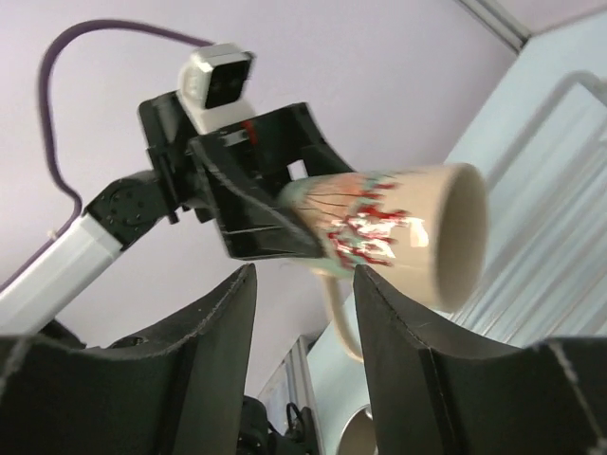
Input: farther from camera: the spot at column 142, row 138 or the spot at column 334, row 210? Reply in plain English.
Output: For the spot at column 142, row 138 versus the spot at column 334, row 210, the deeper object is the spot at column 142, row 138.
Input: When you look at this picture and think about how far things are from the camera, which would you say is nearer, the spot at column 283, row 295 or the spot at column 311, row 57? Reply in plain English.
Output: From the camera's viewpoint, the closer of the spot at column 283, row 295 and the spot at column 311, row 57 is the spot at column 311, row 57.
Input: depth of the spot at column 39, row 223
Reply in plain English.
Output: From the look of it, the spot at column 39, row 223 is 69.3cm from the camera.
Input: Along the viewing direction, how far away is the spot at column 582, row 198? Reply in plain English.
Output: Relative to the camera, the spot at column 582, row 198 sits at a depth of 35.2cm.
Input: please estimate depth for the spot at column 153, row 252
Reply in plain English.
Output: The distance between the lens and the spot at column 153, row 252 is 72.1cm.
